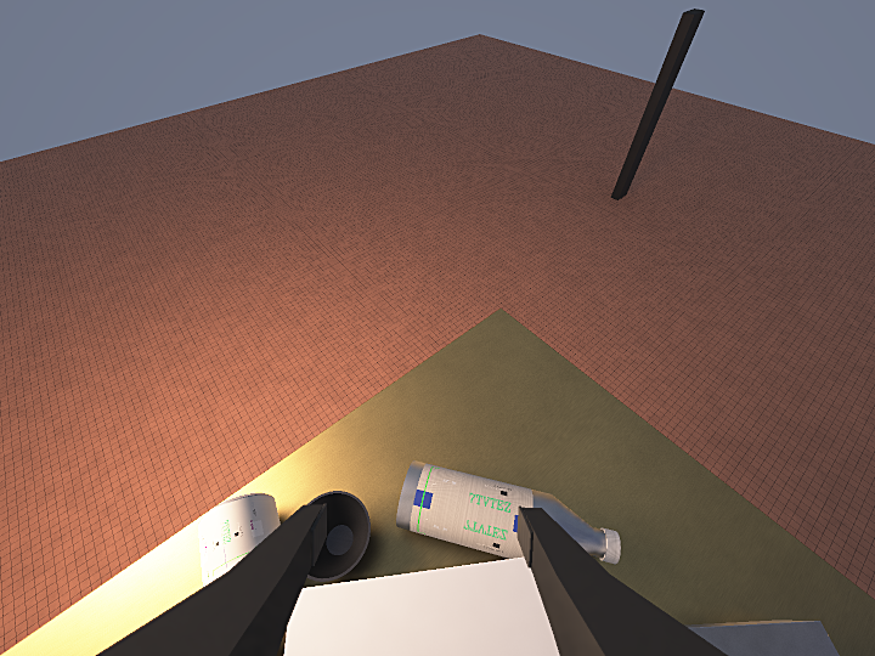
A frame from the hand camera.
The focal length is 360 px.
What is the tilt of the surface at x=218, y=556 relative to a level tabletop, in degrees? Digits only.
16
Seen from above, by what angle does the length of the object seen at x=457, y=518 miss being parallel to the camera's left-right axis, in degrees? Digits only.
14
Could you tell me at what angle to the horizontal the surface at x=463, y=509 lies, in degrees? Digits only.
15
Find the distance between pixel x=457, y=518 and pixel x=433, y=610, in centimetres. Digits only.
10
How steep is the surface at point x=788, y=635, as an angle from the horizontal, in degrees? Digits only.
0
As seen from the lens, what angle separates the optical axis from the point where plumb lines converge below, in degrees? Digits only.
39
